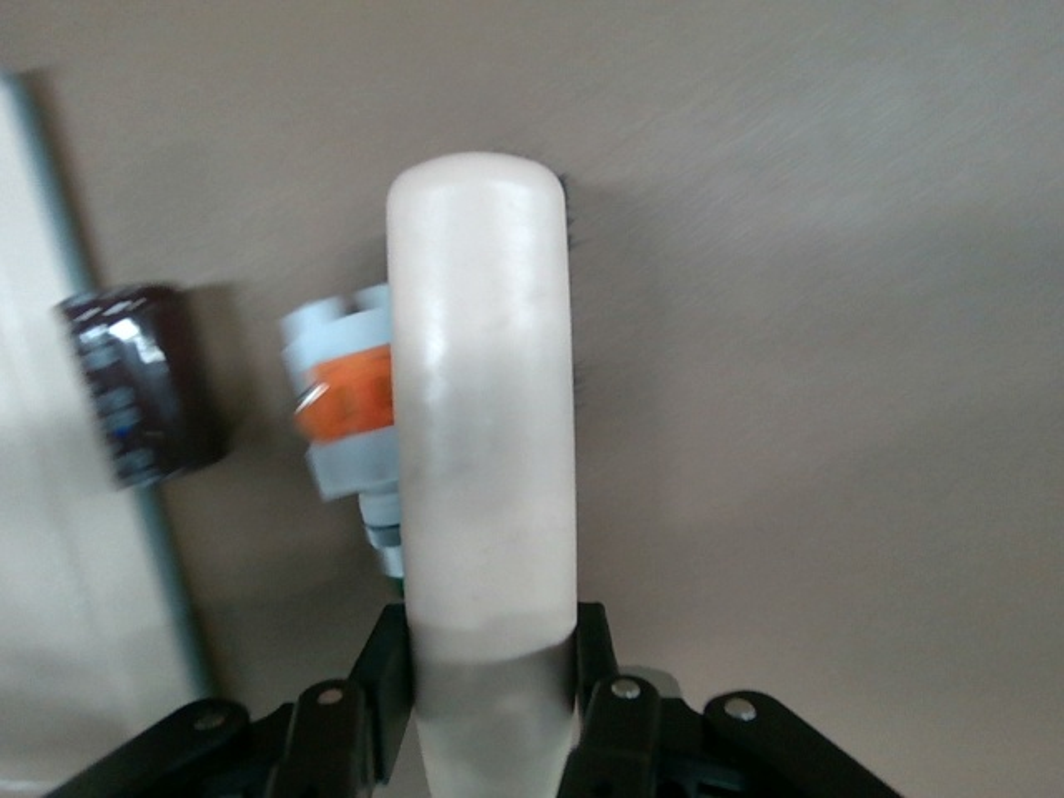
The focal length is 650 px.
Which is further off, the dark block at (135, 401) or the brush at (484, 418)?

The dark block.

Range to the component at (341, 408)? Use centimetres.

16 cm.

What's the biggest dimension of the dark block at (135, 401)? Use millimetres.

50 mm.

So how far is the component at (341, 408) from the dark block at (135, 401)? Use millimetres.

59 mm.

